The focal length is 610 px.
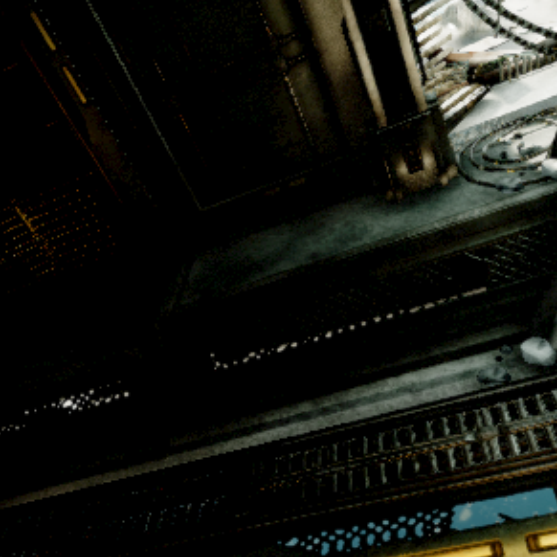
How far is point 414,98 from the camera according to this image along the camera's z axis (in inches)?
156

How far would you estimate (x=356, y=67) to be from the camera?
12.8 feet

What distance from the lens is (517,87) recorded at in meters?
4.66

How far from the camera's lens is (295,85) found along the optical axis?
4.12 meters

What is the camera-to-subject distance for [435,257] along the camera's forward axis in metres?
3.47

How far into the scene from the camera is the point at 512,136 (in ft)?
13.3

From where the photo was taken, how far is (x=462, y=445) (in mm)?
2684

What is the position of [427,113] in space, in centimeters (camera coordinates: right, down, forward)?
(89, -93, 382)

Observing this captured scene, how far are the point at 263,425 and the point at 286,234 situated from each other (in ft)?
4.61

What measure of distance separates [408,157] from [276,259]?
1.01 meters

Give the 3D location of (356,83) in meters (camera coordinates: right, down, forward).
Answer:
(0.50, -1.16, 4.05)

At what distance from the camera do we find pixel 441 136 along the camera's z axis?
12.7 feet

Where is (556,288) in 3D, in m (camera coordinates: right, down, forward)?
(1.45, 0.07, 3.17)

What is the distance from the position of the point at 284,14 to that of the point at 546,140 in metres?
1.72

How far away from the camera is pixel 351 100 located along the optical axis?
13.5 feet
